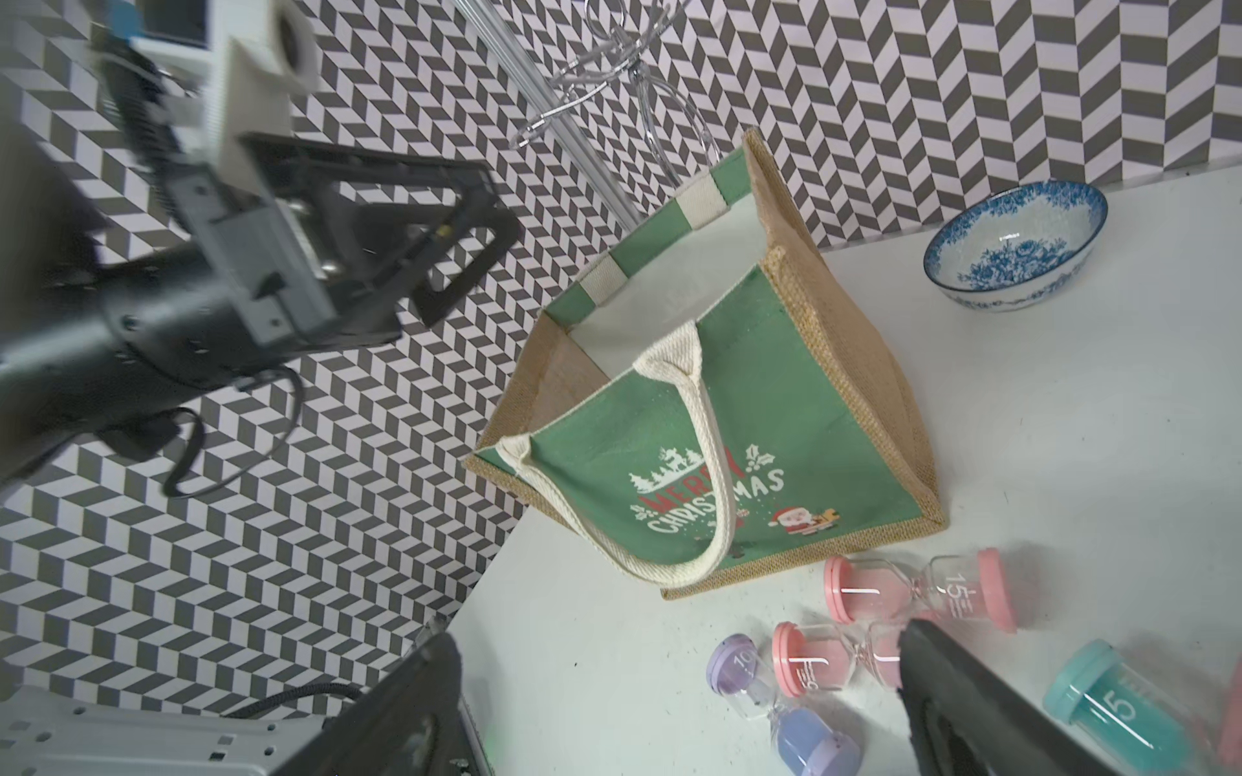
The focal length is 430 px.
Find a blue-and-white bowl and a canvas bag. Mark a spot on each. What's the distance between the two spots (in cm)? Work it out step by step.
Blue-and-white bowl: pixel (1006, 254), depth ~ 40.7 cm
Canvas bag: pixel (705, 365), depth ~ 22.5 cm
Difference across the image ~ 32.6 cm
Depth difference = 40.7 - 22.5 = 18.2 cm
Distance = sqrt(difference across the image**2 + depth difference**2) = sqrt(32.6**2 + 18.2**2) = 37.3 cm
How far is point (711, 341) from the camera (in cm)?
21.7
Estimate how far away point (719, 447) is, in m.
0.229
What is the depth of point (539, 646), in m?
0.496
